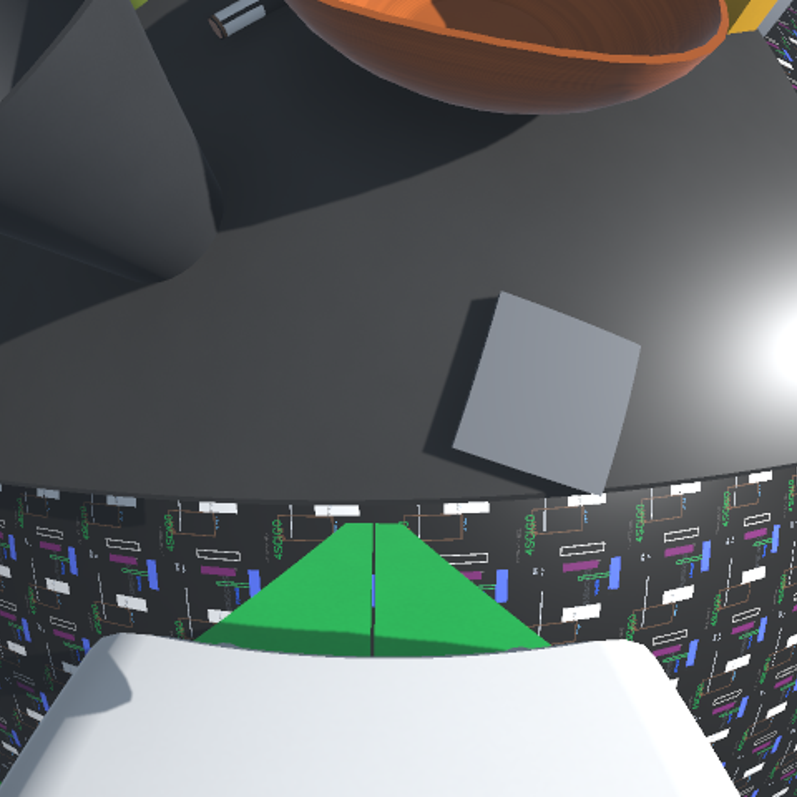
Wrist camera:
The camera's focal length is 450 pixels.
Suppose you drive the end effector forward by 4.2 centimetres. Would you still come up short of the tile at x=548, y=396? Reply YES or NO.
NO
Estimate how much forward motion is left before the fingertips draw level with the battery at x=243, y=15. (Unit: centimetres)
Still 9.2 centimetres.
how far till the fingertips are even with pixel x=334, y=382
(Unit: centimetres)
Approximately 4.0 centimetres.
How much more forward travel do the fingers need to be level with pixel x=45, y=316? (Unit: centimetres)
About 5.8 centimetres along the axis.
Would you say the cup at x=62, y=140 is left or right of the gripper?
Left, as far as I can tell.
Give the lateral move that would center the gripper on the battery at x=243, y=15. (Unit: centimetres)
It's 6.2 centimetres left.
